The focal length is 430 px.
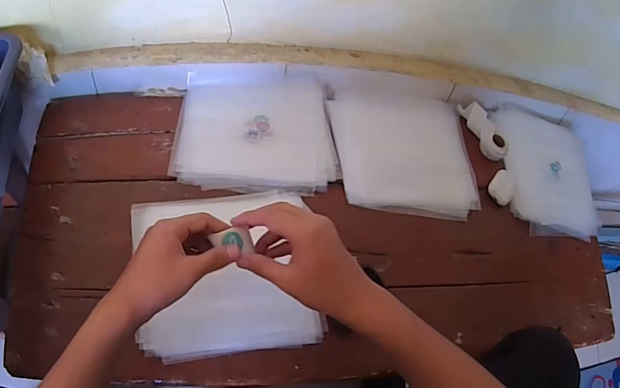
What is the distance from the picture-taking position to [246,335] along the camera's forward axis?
48.8 centimetres

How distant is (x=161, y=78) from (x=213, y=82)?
0.084m

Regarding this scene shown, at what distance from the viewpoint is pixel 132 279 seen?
0.323 metres

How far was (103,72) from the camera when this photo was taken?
0.603 metres

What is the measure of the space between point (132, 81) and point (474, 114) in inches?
22.34

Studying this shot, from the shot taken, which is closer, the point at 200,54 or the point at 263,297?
the point at 263,297

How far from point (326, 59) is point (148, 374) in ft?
1.733

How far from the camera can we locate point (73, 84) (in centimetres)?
60.0

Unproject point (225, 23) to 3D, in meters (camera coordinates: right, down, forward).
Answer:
(-0.117, -0.262, 0.614)

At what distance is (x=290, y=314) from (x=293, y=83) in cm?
35.4

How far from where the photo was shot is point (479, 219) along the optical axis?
648 mm

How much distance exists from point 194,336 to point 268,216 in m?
0.188

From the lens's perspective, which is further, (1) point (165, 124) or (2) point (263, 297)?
(1) point (165, 124)

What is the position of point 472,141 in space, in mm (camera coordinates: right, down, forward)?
(283, -96, 710)

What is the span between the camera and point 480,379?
0.330m

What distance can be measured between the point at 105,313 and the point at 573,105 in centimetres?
94.7

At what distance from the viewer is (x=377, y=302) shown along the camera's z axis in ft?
1.197

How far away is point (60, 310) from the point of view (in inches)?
18.23

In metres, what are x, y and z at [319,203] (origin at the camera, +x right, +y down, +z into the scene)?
(0.014, 0.013, 0.602)

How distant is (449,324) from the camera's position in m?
0.564
